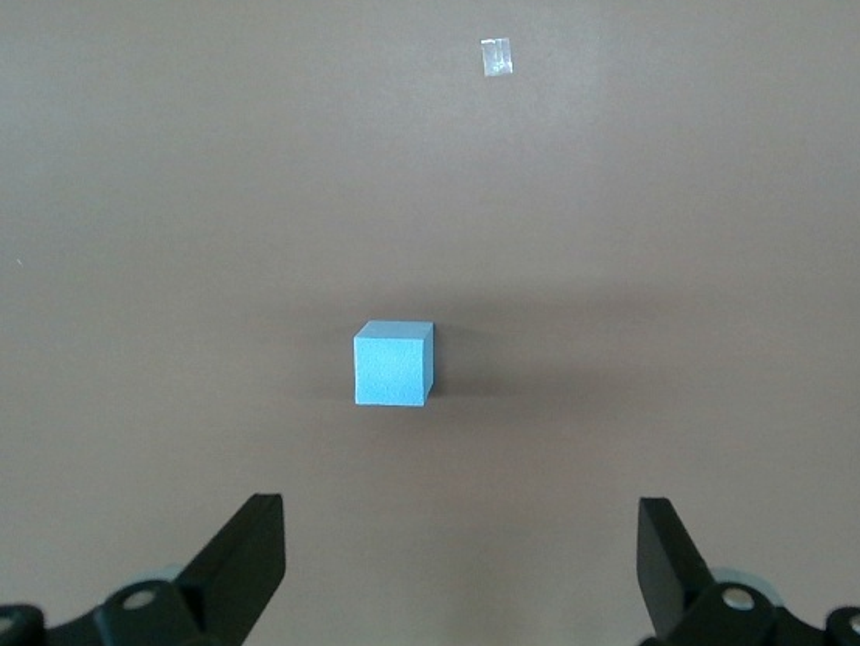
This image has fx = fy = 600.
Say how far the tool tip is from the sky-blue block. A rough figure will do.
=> 35 cm.
